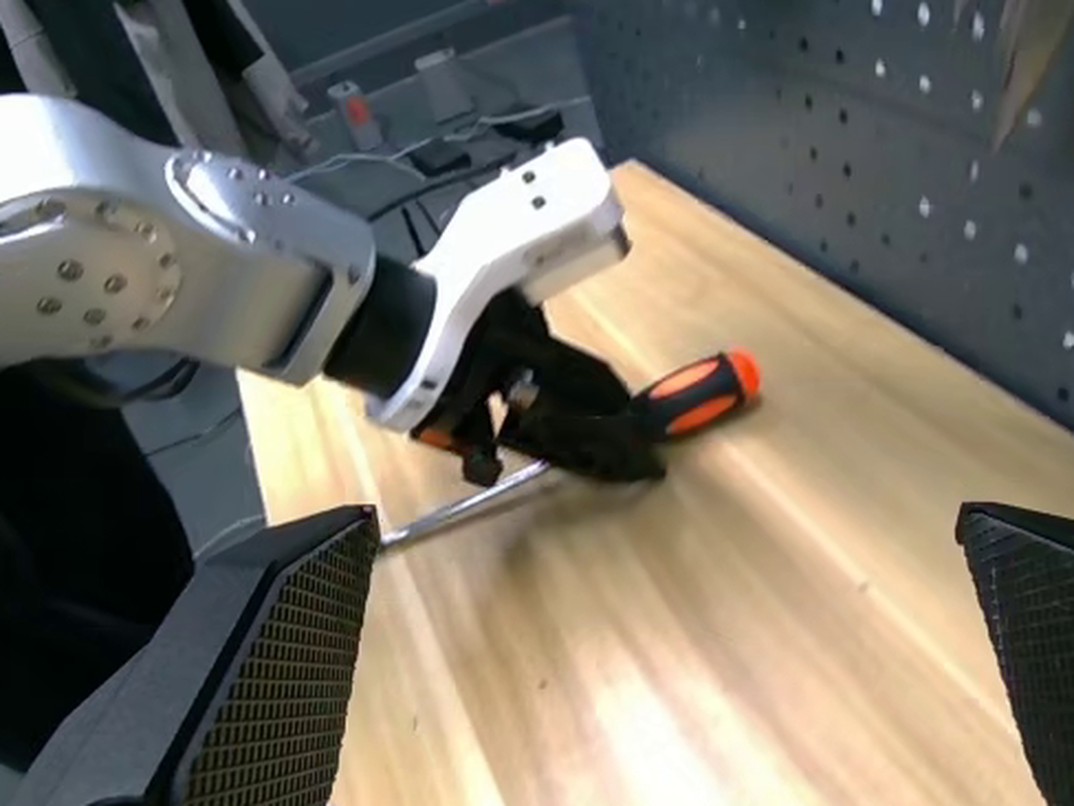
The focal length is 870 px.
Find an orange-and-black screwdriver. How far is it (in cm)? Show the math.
Pixel: (707, 390)
Edge pixels: (643, 422), (755, 366)
Apparent size = √((755 - 643)² + (422 - 366)²) = 125 px
True size ≈ 5.4 cm
Depth = focal length · true size / apparent size = 870 · 5.4 / 125 = 37.6 cm
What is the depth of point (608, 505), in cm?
36.0
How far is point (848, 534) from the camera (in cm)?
31.4
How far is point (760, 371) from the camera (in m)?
0.39
